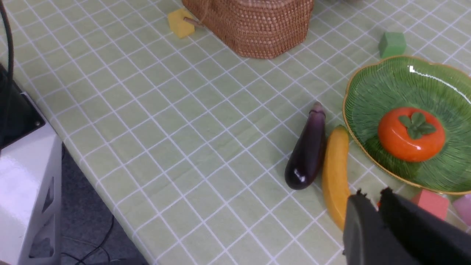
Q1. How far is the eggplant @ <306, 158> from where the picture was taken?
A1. 47 centimetres

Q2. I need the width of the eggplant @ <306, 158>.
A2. 4 centimetres

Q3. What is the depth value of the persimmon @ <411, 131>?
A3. 47 centimetres

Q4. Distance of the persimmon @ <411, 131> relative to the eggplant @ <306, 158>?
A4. 15 centimetres

